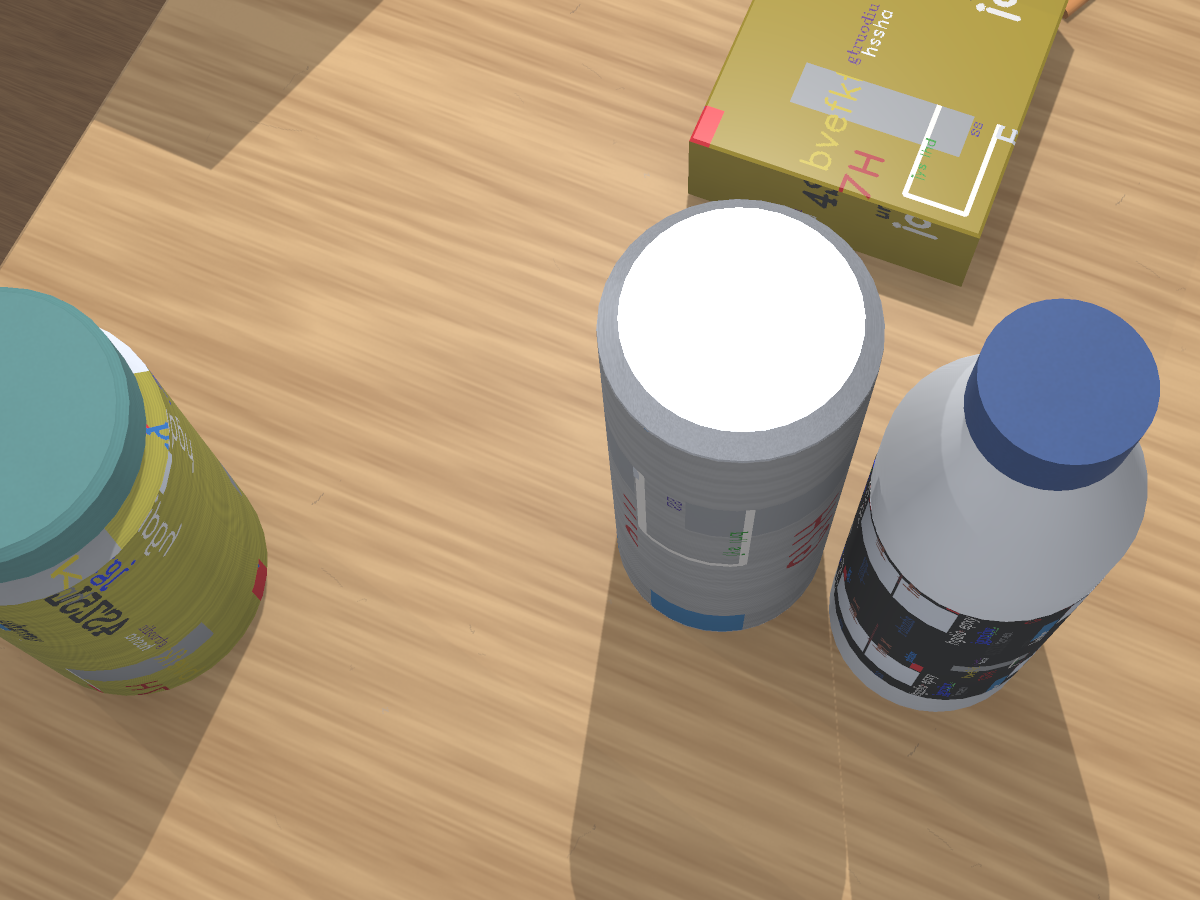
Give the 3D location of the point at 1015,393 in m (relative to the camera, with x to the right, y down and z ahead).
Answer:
(0.069, -0.009, 0.267)

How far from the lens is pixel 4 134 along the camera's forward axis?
1.58m

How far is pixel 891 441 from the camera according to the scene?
31.0 cm

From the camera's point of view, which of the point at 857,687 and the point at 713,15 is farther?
the point at 713,15

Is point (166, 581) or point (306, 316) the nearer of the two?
point (166, 581)

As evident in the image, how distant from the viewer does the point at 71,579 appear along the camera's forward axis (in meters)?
0.32

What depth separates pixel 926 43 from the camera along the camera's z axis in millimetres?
433

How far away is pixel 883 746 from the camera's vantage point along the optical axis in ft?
1.30

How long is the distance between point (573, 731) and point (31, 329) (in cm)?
16.4

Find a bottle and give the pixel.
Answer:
(996, 505)

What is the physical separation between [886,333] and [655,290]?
0.16m

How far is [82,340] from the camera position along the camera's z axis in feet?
1.05

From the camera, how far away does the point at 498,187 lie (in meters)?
0.46

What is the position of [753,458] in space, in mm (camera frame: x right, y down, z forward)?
(27, 2, 287)

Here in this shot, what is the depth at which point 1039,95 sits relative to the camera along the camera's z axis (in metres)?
0.46

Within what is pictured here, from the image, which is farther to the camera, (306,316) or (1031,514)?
(306,316)

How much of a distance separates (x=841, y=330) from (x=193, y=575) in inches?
6.33

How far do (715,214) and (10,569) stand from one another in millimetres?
151
